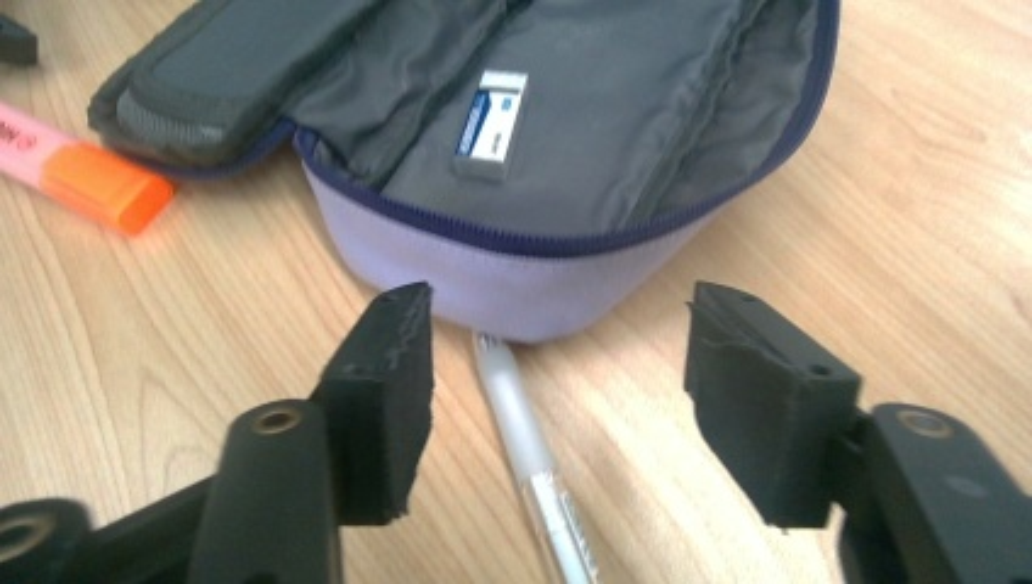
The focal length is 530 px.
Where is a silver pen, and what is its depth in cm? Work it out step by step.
Pixel: (534, 475)
Endpoints: (508, 469), (549, 453)
Size in the image = sqrt((549 - 508)**2 + (469 - 453)**2) = 44 px
Actual size ~ 1.3 cm
Depth = focal length * actual size / size in the image = 530 * 1.3 / 44 = 15.7 cm
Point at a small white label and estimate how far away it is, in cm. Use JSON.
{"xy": [492, 115], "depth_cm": 19.0}
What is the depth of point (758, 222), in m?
0.184
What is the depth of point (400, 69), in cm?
20.6
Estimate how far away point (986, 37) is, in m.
0.216
